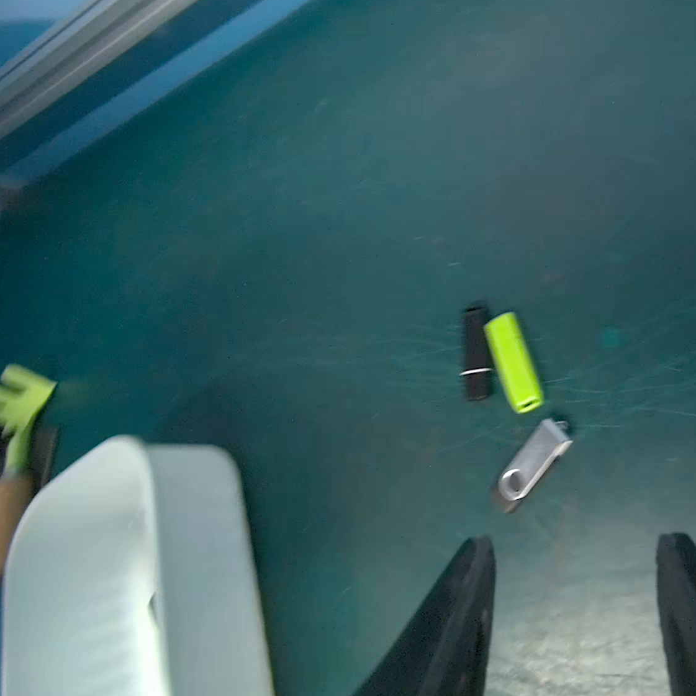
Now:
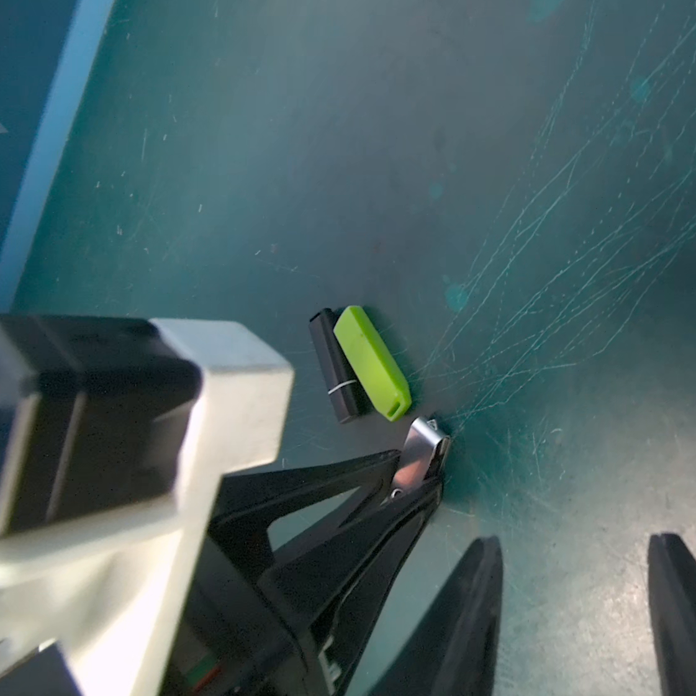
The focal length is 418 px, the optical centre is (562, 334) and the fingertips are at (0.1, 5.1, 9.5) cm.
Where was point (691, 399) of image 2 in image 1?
out of view
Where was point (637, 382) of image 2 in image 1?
out of view
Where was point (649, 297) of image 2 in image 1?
out of view
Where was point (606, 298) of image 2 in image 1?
out of view
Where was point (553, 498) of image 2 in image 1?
[651, 509]
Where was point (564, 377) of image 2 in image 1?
[687, 423]
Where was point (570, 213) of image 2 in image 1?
out of view
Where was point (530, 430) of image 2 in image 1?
[645, 453]
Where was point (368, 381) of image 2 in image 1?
[511, 376]
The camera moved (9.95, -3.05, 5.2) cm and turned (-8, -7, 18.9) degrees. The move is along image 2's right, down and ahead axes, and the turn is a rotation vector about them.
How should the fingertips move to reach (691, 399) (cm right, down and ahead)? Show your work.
In image 1: out of view, so can't triangulate
Depth by eye ~ 14.4 cm
Right of the camera = (x - centre x) * depth / focal length = (691 - 562) * 14.4 / 418 = 4.4 cm
Down from the camera = (y - centre y) * depth / focal length = (399 - 334) * 14.4 / 418 = 2.2 cm
Offset = (right, down, depth) - fingertips = (4.4, 2.2, 14.4) - (0.1, 5.1, 9.5) = (4.3, -2.9, 4.9) cm
If I closed now, would that point be between the fingertips? no
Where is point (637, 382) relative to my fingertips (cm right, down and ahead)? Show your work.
In image 1: out of view, so can't triangulate
Depth by eye ~ 15.2 cm
Right of the camera = (x - centre x) * depth / focal length = (637 - 562) * 15.2 / 418 = 2.7 cm
Down from the camera = (y - centre y) * depth / focal length = (382 - 334) * 15.2 / 418 = 1.7 cm
Offset = (right, down, depth) - fingertips = (2.7, 1.7, 15.2) - (0.1, 5.1, 9.5) = (2.6, -3.4, 5.7) cm
If I closed now, would that point be between the fingertips? no
